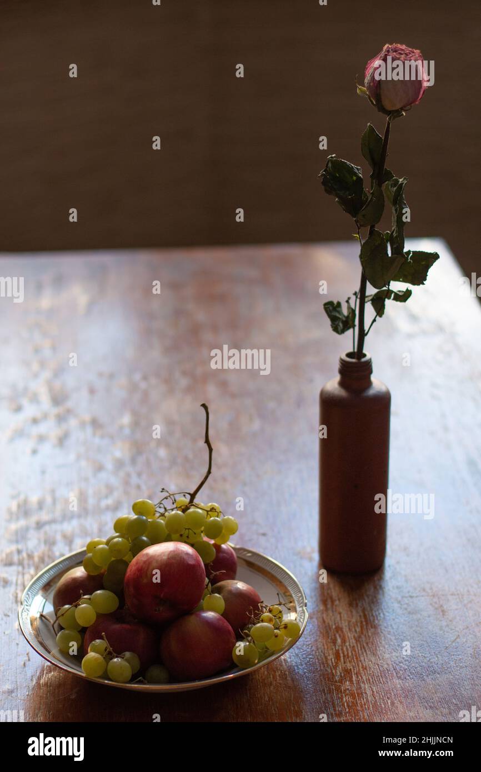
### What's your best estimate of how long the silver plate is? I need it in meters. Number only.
0.26

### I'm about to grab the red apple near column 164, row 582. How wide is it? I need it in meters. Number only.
0.07

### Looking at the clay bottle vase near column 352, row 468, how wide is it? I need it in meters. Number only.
0.06

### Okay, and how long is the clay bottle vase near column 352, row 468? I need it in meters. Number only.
0.21

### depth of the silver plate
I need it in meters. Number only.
1.28

